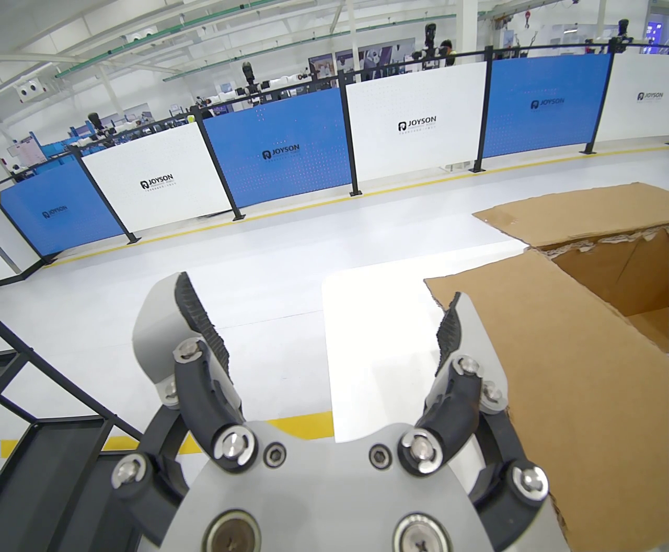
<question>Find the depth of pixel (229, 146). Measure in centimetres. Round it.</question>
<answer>253 cm.</answer>
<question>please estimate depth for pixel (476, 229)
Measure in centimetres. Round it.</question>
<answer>190 cm.</answer>
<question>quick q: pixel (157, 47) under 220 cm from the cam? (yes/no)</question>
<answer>No.</answer>
